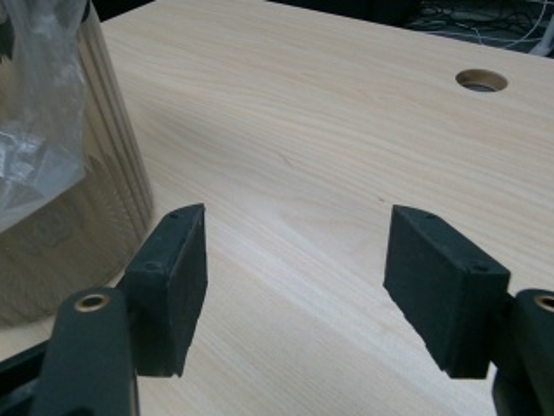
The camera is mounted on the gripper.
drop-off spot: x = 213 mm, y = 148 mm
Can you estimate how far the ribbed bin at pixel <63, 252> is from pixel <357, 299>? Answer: 17.6 centimetres
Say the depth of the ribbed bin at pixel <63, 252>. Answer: 21.2 centimetres
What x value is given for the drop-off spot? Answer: 213 mm
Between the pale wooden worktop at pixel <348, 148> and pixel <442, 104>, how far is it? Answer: 11.8 centimetres
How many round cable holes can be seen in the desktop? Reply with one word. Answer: One
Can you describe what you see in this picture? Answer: My open dark gripper fingers are over a pale wood-grain desk, with a ribbed bin lined with a clear plastic bag on the left and a round cable hole toward the upper right.
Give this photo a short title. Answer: Open gripper above a wooden desk
